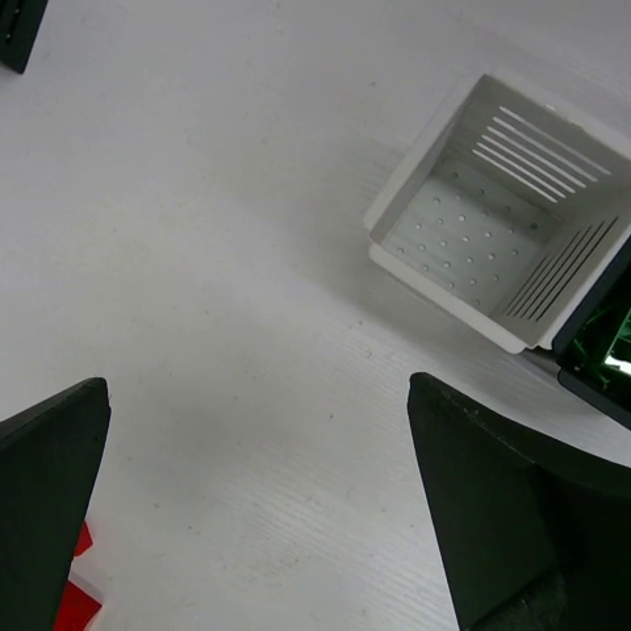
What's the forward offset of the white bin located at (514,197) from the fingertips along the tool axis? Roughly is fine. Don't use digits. Fifteen centimetres.
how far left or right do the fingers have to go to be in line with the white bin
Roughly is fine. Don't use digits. Right by fourteen centimetres.
